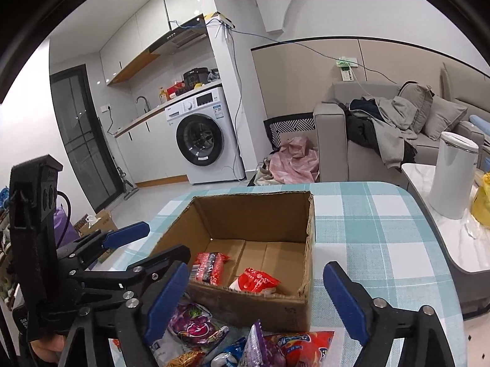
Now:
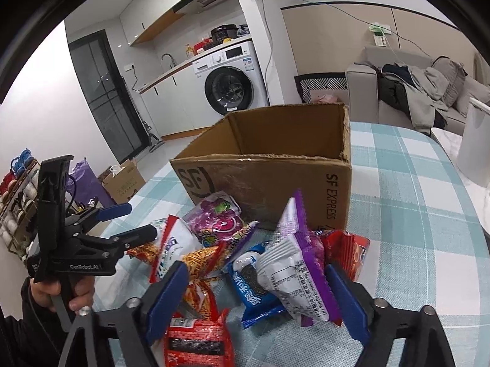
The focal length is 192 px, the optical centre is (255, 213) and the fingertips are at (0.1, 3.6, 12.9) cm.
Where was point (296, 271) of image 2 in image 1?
out of view
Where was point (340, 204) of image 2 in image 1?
[300, 320]
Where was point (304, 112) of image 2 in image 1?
[269, 200]
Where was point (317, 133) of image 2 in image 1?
[282, 221]
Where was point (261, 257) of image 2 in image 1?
out of view
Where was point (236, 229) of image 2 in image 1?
[209, 333]
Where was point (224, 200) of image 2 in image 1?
[196, 307]
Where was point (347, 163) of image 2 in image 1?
[303, 298]
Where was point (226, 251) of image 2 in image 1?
[204, 352]
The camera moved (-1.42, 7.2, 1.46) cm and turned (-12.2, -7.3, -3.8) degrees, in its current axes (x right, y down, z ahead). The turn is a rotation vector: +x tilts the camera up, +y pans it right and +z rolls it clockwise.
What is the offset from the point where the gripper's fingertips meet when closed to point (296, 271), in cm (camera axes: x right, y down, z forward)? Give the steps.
Match in image 1: out of view, so can't triangulate
Depth ~ 9.7 cm
Right of the camera ~ 2.2 cm
Down from the camera ~ 3.1 cm
Offset = (right, down, depth) - fingertips = (2.2, 3.1, 9.7) - (0.1, 3.6, 12.9) = (2.1, -0.5, -3.2) cm
Would closing now pinch that exact spot? maybe
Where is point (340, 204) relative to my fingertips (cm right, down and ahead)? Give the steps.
Match in image 1: (300, 320)
Lens distortion: too large to triangulate
Depth ~ 14.6 cm
Right of the camera ~ 7.0 cm
Down from the camera ~ -0.8 cm
Offset = (right, down, depth) - fingertips = (7.0, -0.8, 14.6) - (0.1, 3.6, 12.9) = (6.9, -4.4, 1.7) cm
Would closing now pinch that exact spot? no
